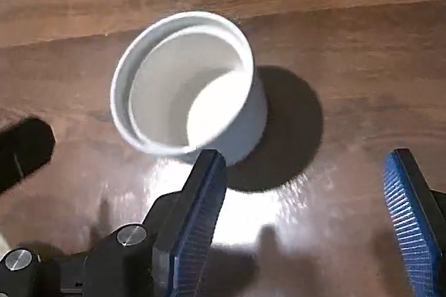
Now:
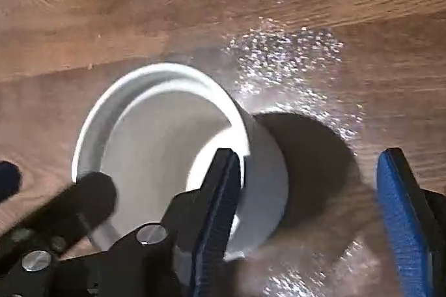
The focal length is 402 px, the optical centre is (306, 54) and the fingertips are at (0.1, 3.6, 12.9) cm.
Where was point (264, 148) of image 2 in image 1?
[254, 93]
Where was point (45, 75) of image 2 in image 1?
[65, 40]
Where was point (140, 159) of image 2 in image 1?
[157, 100]
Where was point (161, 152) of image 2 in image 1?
[174, 95]
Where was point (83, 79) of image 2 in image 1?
[101, 43]
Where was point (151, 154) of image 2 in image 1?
[166, 95]
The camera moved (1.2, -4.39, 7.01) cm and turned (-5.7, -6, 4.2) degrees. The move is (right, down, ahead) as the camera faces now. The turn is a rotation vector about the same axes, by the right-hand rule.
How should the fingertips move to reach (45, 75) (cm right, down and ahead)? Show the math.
In image 1: (65, 40)
Lens distortion: large, but it has little effect on this depth
With the camera's turn undone = (65, 40) rotated by (5.7, 6, -4.2) degrees = (116, 17)
Parallax in x = 116 - 45 = 71 px
Pixels from centre = 116 - 306 = -190 px
Depth = (focal length * move right - pixels from centre * move ahead) / parallax = (402 * 1.2 - (-190) * 7.01) / 71 = (482.4 - (-1331.9)) / 71 = 1814.3 / 71 = 25.6 cm
Right of the camera: about -19.7 cm
Down from the camera: about 1.5 cm
Offset = (right, down, depth) - fingertips = (-19.7, 1.5, 25.6) - (0.1, 3.6, 12.9) = (-19.8, -2.1, 12.7) cm
Between the fingers? no
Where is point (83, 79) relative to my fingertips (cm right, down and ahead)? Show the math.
In image 1: (101, 43)
Lens distortion: large, but it has little effect on this depth
With the camera's turn undone = (101, 43) rotated by (5.7, 6, -4.2) degrees = (149, 17)
Parallax in x = 149 - 83 = 66 px
Pixels from centre = 149 - 306 = -157 px
Depth = (focal length * move right - pixels from centre * move ahead) / parallax = (402 * 1.2 - (-157) * 7.01) / 66 = (482.4 - (-1100.57)) / 66 = 1582.97 / 66 = 24.0 cm
Right of the camera: about -15.0 cm
Down from the camera: about 1.6 cm
Offset = (right, down, depth) - fingertips = (-15.0, 1.6, 24.0) - (0.1, 3.6, 12.9) = (-15.1, -2.0, 11.1) cm
Between the fingers? no
